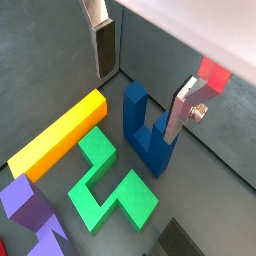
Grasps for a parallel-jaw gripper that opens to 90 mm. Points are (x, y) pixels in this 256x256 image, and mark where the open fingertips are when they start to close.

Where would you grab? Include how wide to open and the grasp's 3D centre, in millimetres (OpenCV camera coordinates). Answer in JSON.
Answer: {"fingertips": [[75, 223], [99, 195]], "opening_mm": 50, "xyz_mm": [-62, 101, 264]}

